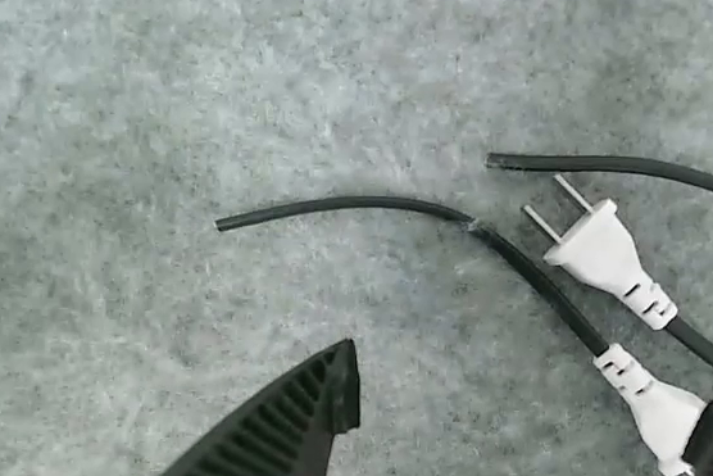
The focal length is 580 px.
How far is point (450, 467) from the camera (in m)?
0.172
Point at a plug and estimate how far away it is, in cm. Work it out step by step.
Location: (596, 252)
Edge pixels: (586, 282), (623, 224)
Size in the image = √((623 − 586)² + (282 − 224)²) = 69 px
Actual size ≈ 2.0 cm
Depth = focal length × actual size ÷ size in the image = 580 × 2.0 ÷ 69 = 16.8 cm
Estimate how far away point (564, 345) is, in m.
0.175
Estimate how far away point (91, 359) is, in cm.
16.6
